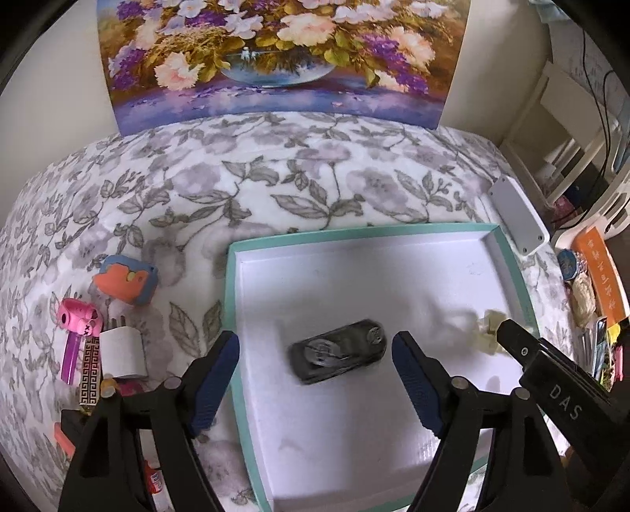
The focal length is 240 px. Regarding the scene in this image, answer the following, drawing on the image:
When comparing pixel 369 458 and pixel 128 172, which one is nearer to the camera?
pixel 369 458

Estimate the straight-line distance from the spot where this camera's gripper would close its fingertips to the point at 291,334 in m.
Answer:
0.058

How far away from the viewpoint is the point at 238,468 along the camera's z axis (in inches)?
5.31

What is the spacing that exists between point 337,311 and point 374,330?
0.042m

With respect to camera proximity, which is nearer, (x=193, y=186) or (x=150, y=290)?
(x=150, y=290)

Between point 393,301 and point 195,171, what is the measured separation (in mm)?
262

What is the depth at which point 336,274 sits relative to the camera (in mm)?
208

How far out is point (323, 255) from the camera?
8.42 inches

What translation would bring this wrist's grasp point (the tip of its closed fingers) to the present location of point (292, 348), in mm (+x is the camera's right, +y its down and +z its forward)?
(-15, 22, 40)

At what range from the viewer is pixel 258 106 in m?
0.308

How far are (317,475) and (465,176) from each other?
402 millimetres

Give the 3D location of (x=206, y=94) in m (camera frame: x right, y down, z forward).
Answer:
(-0.168, -0.276, 0.277)

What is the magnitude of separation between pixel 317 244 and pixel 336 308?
55mm

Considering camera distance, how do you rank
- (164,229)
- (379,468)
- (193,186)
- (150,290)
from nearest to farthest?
1. (379,468)
2. (150,290)
3. (164,229)
4. (193,186)

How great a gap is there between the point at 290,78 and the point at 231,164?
0.561 feet

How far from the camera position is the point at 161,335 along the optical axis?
174 millimetres

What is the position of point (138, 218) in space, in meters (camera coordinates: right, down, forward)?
(-0.202, -0.060, 0.221)

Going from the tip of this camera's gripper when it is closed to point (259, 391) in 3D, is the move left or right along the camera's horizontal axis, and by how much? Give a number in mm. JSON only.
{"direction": "left", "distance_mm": 41}

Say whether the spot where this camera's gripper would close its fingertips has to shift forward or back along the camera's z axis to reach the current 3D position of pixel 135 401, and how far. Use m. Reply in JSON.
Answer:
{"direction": "back", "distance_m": 0.073}

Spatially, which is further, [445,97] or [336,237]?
[445,97]

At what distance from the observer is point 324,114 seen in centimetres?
32.3

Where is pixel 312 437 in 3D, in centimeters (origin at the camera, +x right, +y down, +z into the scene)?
(-0.2, 12.5, 15.1)

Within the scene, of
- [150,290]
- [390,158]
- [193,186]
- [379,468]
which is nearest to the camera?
[379,468]

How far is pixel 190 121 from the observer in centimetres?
30.5

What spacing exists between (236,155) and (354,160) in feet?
0.485

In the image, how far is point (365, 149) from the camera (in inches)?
11.25

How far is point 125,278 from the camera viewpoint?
17.2 cm
